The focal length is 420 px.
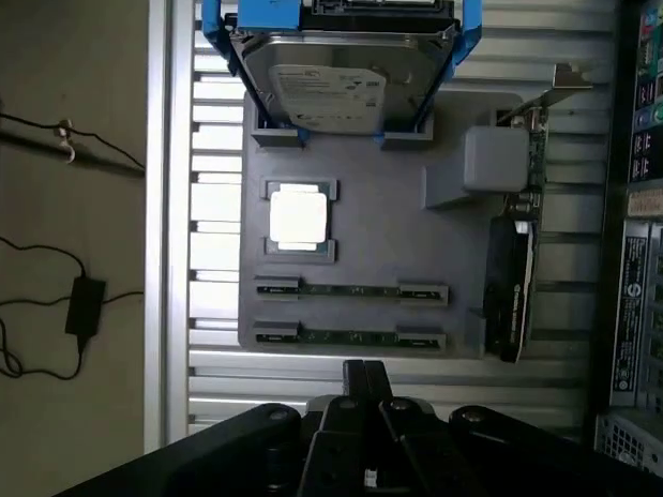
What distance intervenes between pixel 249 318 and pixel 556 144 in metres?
0.281

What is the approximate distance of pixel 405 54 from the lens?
0.627 feet

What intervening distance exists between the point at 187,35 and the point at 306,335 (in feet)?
0.848

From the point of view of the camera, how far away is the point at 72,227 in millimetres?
1199

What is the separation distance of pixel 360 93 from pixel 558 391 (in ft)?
0.929

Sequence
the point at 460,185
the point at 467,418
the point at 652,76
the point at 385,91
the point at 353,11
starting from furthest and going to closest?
1. the point at 652,76
2. the point at 385,91
3. the point at 460,185
4. the point at 353,11
5. the point at 467,418

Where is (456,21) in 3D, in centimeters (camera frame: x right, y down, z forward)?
(5.3, -9.6, 17.8)

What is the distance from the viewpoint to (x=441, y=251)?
328 millimetres

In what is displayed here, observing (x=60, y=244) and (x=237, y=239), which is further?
(x=60, y=244)

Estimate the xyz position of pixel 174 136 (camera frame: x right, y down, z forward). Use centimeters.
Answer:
(-12.8, -9.1, 34.4)

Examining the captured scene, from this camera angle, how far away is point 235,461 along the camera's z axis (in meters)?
0.089

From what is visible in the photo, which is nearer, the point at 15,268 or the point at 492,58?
the point at 492,58

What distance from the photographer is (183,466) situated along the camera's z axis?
0.264 ft

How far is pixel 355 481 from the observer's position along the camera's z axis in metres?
0.073

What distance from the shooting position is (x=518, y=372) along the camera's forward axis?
34.0 centimetres

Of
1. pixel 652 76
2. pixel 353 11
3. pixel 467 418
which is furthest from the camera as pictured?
pixel 652 76

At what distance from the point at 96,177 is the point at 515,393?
48.23 inches

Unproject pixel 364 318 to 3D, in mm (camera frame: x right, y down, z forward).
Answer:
(26, 55, 332)

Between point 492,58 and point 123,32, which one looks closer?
point 492,58

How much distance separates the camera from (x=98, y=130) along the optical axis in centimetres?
118.6

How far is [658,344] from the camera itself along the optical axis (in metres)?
0.301

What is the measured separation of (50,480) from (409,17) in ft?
5.198

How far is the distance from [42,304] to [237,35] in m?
1.330
